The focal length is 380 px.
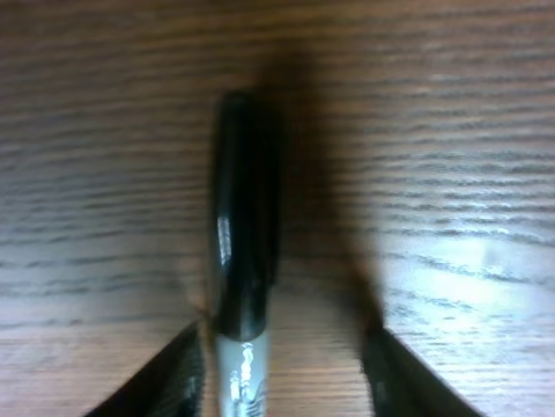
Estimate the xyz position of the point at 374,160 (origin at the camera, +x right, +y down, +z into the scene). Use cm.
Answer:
(2.0, -1.0, 7.7)

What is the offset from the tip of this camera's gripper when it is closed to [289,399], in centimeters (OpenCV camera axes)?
(0.1, 2.1, 1.3)

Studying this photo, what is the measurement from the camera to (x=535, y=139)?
0.073m

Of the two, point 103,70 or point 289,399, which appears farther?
point 289,399

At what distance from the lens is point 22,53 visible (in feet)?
0.240

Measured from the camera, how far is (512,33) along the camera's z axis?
0.066m

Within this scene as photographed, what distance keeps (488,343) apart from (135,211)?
9.4cm

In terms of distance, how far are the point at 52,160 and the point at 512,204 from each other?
0.100 meters

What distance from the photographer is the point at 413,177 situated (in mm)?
78

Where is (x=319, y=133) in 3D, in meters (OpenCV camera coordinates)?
(0.009, -0.015, 0.076)

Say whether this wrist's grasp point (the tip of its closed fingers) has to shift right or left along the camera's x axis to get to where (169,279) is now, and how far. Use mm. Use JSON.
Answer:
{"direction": "left", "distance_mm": 29}

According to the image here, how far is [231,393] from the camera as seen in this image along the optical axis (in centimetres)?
9.4

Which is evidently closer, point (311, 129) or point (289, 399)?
point (311, 129)

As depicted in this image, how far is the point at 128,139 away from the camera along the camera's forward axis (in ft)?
0.259

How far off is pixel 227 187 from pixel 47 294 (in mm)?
61

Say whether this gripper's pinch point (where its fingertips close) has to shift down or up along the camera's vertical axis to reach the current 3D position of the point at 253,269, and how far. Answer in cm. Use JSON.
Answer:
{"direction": "up", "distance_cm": 2.2}

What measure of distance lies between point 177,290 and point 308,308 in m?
0.033

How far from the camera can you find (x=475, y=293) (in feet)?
0.292

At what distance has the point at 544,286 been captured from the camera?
0.285 feet

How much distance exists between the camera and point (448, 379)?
0.332ft

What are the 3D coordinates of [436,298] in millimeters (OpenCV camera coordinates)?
(39, 22, 90)

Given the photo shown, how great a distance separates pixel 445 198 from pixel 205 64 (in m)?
0.057

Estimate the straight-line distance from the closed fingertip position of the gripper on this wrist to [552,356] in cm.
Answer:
7.0

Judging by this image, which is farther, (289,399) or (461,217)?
(289,399)

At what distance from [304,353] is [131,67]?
0.080 m
